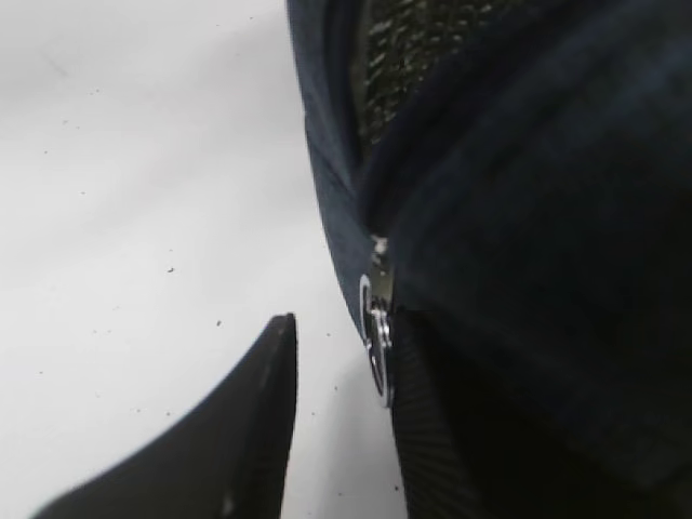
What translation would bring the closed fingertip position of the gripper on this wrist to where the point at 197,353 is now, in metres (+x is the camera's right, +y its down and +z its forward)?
(-0.053, 0.015, 0.069)

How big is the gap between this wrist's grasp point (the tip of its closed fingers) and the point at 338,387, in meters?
0.062

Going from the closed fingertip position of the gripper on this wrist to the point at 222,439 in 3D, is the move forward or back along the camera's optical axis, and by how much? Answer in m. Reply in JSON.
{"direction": "back", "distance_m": 0.050}

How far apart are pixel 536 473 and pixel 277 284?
5.88 inches

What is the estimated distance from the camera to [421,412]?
90 mm

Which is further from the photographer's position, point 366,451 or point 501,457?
point 366,451

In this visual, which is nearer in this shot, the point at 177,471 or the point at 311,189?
the point at 177,471

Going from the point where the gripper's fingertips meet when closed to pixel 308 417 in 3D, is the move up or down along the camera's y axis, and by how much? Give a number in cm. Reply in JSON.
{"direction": "down", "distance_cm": 3.2}

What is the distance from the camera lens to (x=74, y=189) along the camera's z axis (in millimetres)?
247

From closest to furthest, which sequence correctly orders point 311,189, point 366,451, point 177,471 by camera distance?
point 177,471, point 366,451, point 311,189

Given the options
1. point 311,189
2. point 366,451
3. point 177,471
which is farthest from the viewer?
point 311,189

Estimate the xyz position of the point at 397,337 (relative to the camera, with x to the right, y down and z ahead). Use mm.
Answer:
(10, 20, 111)

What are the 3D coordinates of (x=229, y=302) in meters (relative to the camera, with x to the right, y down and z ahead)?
(-0.045, 0.024, 0.202)

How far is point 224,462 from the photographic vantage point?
0.066 meters

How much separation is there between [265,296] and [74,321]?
0.073m

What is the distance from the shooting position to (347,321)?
192 mm

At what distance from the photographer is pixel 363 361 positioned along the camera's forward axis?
183 mm

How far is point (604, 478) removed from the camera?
6.4 cm

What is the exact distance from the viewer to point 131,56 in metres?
0.309

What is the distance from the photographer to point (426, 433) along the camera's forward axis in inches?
3.37

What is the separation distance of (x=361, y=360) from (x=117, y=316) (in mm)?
95

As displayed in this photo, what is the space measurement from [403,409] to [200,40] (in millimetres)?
274

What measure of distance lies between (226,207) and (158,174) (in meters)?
0.042

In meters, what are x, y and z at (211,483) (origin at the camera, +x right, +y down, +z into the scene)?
(-0.016, 0.028, 0.061)

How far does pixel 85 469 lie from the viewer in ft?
0.554

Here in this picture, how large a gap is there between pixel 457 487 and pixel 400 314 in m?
0.053

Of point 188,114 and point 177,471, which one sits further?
point 188,114
